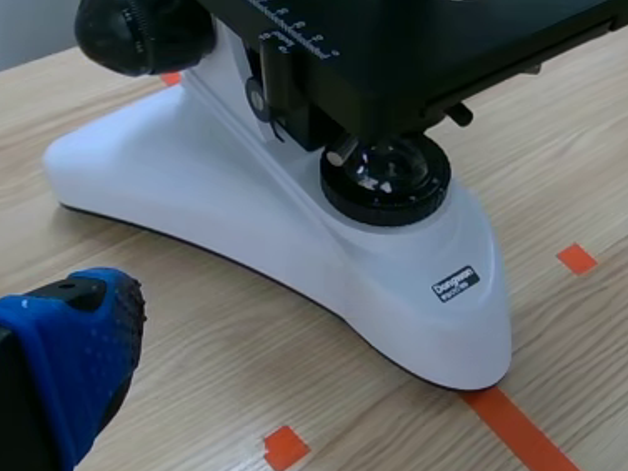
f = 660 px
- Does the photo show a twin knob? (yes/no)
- yes
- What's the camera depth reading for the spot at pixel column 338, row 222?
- approx. 313mm
